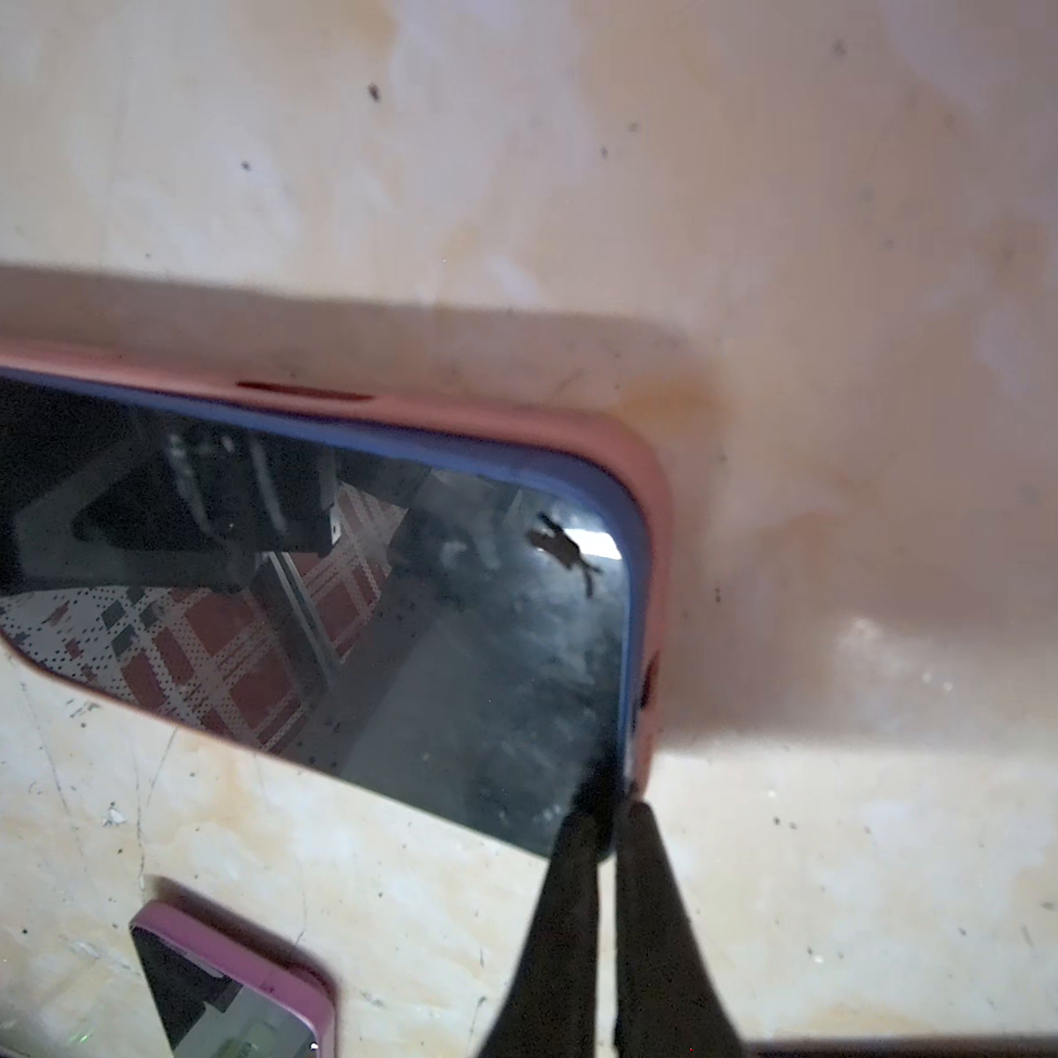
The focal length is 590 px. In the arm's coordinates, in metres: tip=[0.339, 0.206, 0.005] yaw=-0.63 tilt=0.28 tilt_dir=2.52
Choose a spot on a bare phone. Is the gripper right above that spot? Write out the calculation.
Bare phone: pixel (238, 1004)
Going straight down, the gripper lands at: (620, 777)
Gap right in the picture: about -0.121 m
Gap up in the picture: about -0.126 m
Picture right, in the arm's axes = (cos(yaw), sin(yaw)) = (cos(-0.63), sin(-0.63)) = (0.808, -0.589)
Picture up, in the arm's axes = (-sin(yaw), cos(yaw)) = (0.589, 0.808)
Move = gap right * picture right + gap up * picture up = -0.121 * (0.808, -0.589) + (-0.126) * (0.589, 0.808) = (-0.172, -0.031) m
Goal = tip + move = (0.339, 0.206) + (-0.172, -0.031) = (0.167, 0.175) m
Distance to move = sqrt((-0.172)^2 + (-0.031)^2) = 0.175 m
Lined up (within 0.02 m)? 0.175 >= 0.02, so no
